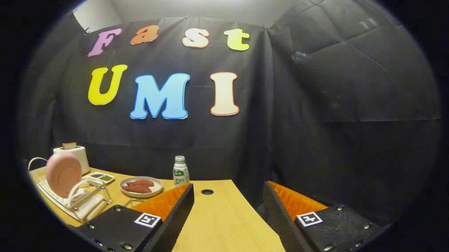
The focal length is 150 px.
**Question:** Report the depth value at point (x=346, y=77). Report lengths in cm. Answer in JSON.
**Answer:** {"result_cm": 37.0}

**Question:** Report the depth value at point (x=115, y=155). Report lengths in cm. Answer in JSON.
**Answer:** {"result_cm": 64.8}

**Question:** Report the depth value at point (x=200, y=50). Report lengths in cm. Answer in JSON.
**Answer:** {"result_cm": 81.5}

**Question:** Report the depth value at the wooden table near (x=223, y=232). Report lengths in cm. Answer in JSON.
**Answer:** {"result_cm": 25.4}

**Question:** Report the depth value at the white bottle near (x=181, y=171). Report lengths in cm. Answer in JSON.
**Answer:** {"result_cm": 48.4}

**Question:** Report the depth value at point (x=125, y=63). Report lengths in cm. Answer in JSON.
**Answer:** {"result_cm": 69.9}

